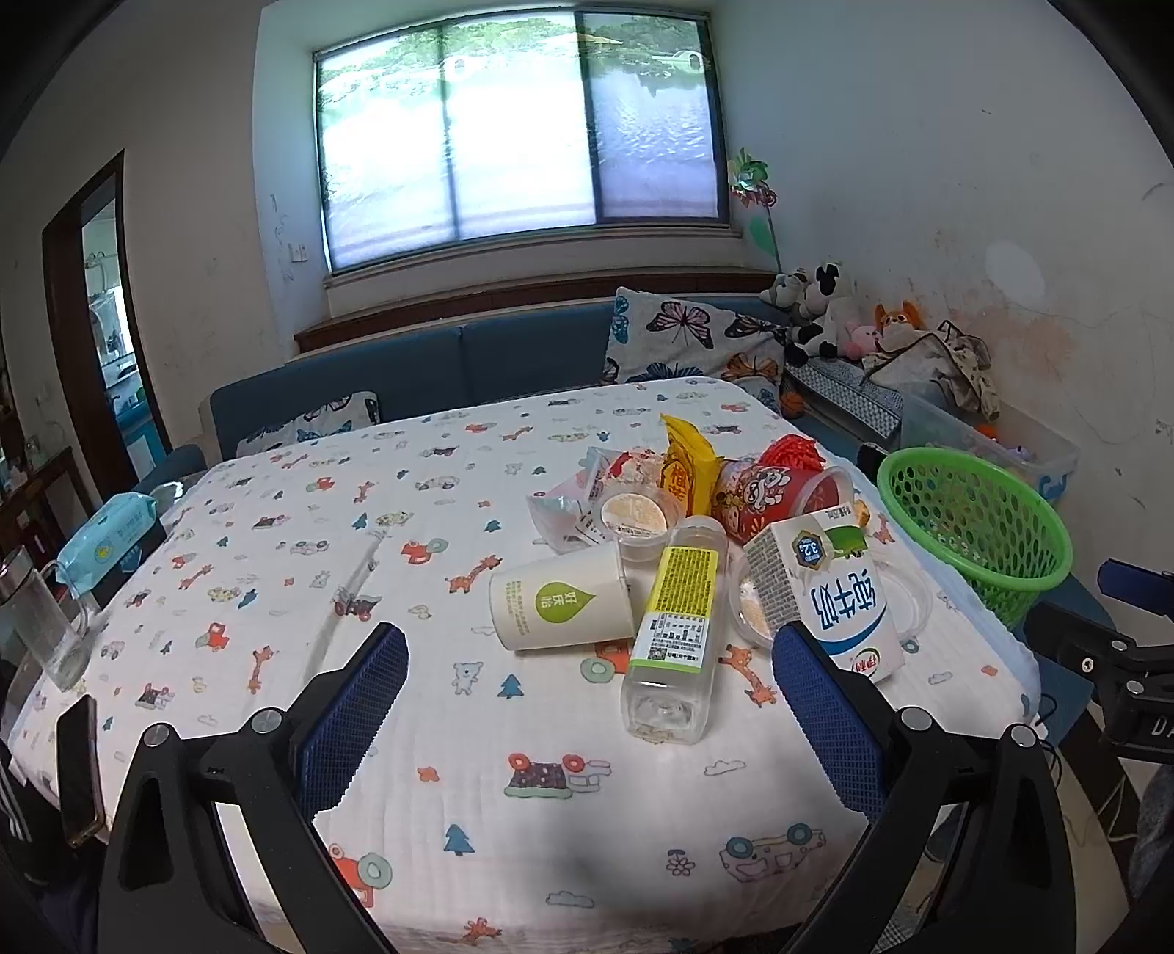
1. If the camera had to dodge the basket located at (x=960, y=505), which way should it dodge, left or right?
Left
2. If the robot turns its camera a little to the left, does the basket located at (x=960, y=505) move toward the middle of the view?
No
